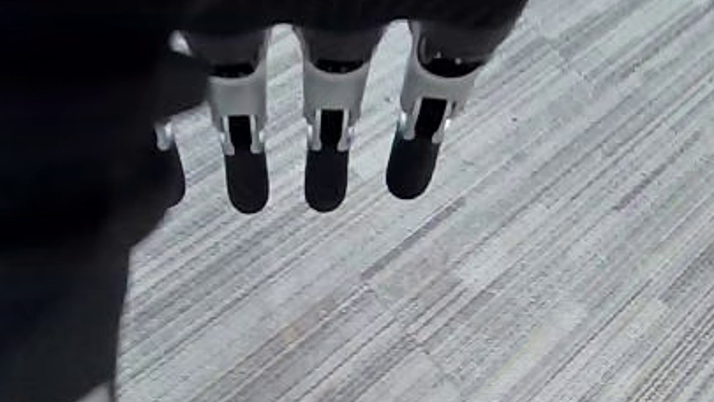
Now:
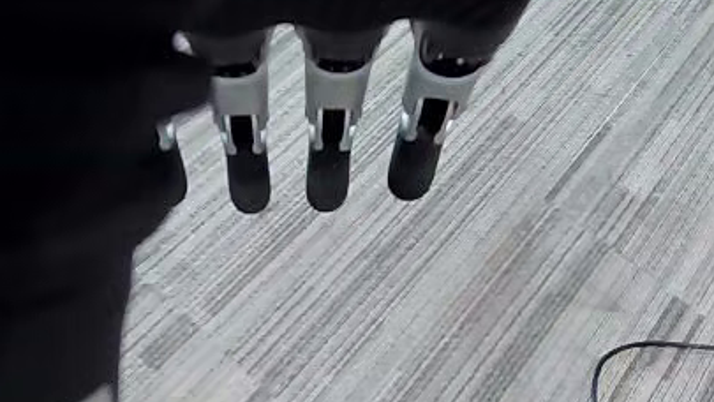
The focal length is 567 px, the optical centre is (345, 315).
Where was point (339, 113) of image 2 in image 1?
on the gripper
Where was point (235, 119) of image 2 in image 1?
on the gripper
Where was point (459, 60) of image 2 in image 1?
on the gripper
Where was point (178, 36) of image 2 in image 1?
on the gripper
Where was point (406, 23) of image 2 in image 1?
on the gripper
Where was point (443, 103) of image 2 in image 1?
on the gripper
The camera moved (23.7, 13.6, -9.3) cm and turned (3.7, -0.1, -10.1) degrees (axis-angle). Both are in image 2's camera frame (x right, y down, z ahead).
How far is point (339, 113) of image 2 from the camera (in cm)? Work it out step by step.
Match in image 1: it moves with the camera, so can't triangulate
Depth ≈ 16.4 cm
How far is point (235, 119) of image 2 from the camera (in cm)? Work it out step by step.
Match in image 1: it moves with the camera, so can't triangulate
Depth ≈ 14.4 cm
